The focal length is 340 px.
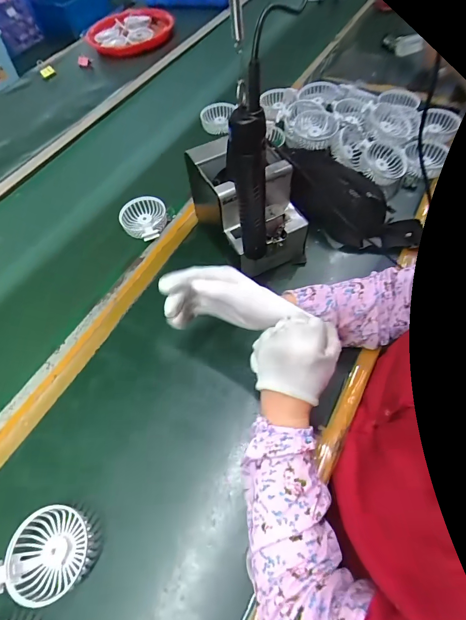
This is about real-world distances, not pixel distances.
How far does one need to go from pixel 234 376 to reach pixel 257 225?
21.4cm

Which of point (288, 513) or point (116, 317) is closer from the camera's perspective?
point (288, 513)

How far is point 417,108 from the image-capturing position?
2.325 ft

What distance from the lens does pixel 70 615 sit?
37.0 cm

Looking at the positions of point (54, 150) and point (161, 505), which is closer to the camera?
point (161, 505)

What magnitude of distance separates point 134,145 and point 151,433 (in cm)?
101.7

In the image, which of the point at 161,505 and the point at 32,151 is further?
the point at 32,151

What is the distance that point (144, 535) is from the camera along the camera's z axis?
0.403 m

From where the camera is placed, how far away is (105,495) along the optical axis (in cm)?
42.4

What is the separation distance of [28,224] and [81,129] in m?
0.315

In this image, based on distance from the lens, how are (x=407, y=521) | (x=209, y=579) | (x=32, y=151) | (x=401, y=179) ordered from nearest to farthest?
1. (x=407, y=521)
2. (x=209, y=579)
3. (x=401, y=179)
4. (x=32, y=151)

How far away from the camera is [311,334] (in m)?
0.353

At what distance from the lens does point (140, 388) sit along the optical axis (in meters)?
0.482

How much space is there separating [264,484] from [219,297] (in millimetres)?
202

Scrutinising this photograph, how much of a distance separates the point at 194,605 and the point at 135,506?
0.123 meters

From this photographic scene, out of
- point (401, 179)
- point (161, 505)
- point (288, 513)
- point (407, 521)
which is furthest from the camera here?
point (401, 179)

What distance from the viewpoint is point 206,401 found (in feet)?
1.549

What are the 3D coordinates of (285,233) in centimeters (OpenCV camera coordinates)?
(8.1, -11.8, 51.6)

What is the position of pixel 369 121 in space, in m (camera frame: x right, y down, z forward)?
(0.268, -0.371, 0.658)

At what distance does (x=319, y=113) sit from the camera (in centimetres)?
69.4

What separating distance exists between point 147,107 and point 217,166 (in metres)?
0.759

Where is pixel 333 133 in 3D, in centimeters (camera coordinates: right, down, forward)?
(19.8, -34.6, 65.7)

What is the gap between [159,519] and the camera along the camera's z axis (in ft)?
1.345
